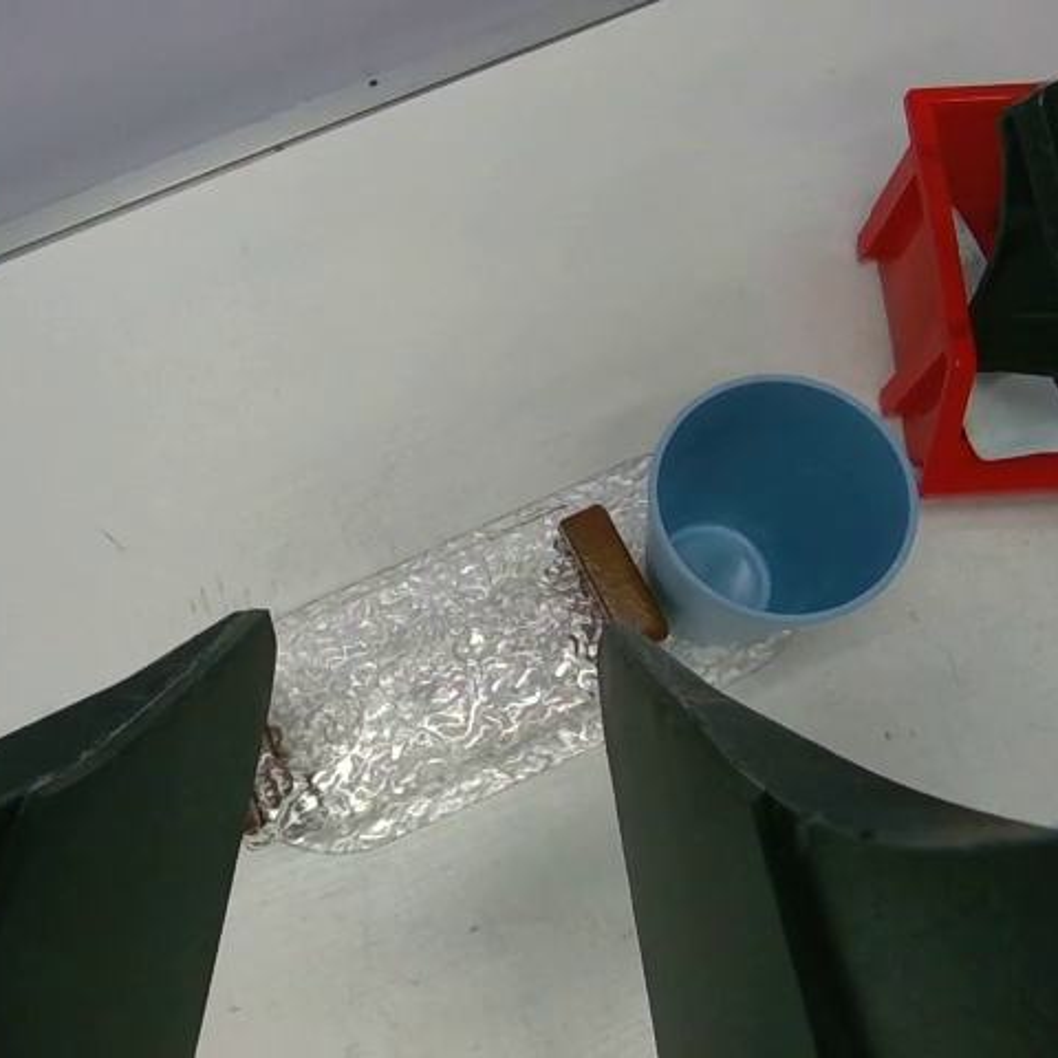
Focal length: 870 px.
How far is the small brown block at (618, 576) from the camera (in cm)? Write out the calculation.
Real size ≈ 2.1 cm
Edge pixels: (588, 592), (637, 567)
Size in the image = sqrt((637 - 588)^2 + (592 - 567)^2) = 55 px
Distance = focal length * real size / size in the image = 870 * 2.1 / 55 = 33.2 cm
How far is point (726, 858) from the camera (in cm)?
8.0
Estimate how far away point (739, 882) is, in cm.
7.6
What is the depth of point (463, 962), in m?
0.375
